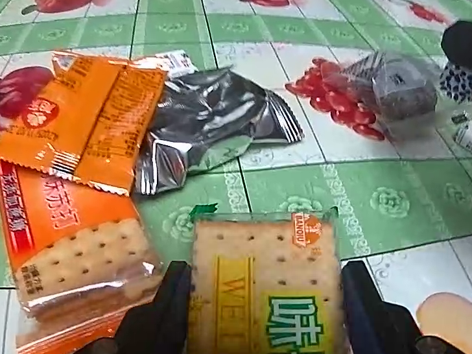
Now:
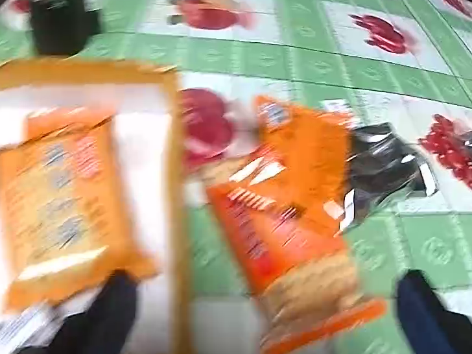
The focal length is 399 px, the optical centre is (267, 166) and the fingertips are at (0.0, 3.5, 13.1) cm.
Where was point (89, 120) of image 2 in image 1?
out of view
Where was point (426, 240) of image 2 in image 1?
[283, 200]
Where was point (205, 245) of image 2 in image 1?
out of view
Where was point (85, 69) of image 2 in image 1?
out of view
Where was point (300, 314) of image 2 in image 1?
[65, 303]
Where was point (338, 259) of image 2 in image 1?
[121, 230]
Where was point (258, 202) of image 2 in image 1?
[28, 167]
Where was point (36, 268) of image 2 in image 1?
out of view
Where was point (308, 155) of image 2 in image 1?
[96, 105]
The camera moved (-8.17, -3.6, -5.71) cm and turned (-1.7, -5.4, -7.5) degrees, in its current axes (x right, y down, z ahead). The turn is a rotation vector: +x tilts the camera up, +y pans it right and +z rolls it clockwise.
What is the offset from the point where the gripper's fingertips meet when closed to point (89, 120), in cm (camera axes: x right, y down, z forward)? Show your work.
Match in image 1: out of view, so can't triangulate
Estimated depth ≈ 24.7 cm
Right of the camera ≈ -11.9 cm
Down from the camera ≈ -3.0 cm
Offset = (right, down, depth) - fingertips = (-11.9, -3.0, 24.7) - (0.0, 3.5, 13.1) = (-11.9, -6.5, 11.6) cm
Between the fingers? no
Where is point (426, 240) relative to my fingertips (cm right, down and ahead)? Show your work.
Match in image 1: (283, 200)
Lens distortion: too large to triangulate
Estimated depth ≈ 24.7 cm
Right of the camera ≈ 10.5 cm
Down from the camera ≈ 4.9 cm
Offset = (right, down, depth) - fingertips = (10.5, 4.9, 24.7) - (0.0, 3.5, 13.1) = (10.5, 1.4, 11.6) cm
Between the fingers? no
